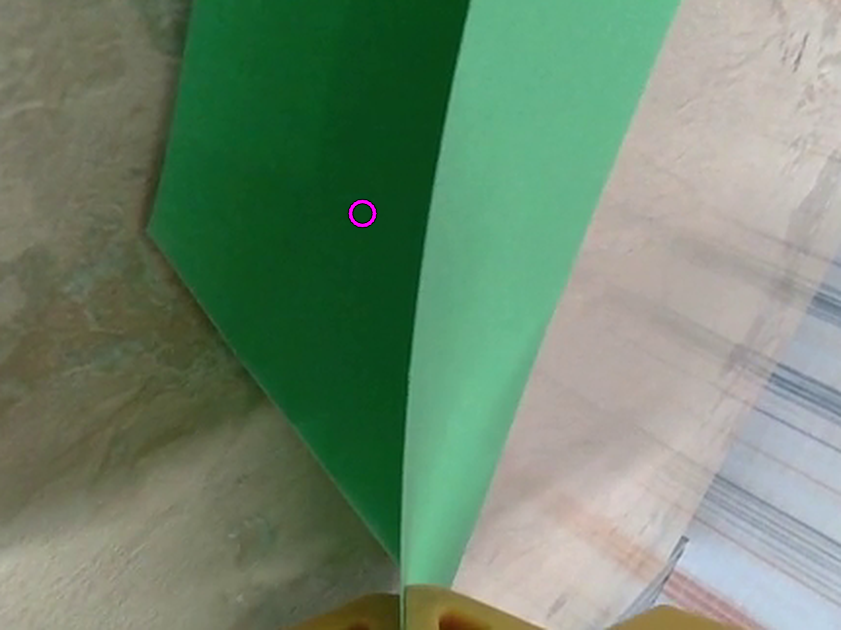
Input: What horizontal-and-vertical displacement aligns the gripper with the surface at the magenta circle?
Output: Left: 0.4 centimetres and up: 5.2 centimetres.
